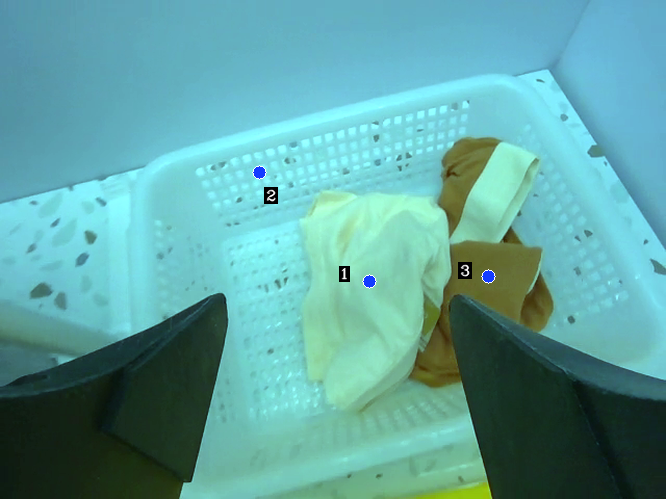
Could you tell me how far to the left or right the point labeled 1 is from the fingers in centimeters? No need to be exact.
right 2 centimeters

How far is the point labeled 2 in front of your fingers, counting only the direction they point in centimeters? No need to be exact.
21 centimeters

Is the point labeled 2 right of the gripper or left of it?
left

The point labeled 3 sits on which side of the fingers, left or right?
right

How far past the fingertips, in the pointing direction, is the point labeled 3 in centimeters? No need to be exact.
11 centimeters

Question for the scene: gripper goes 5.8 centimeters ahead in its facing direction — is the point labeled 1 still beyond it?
yes

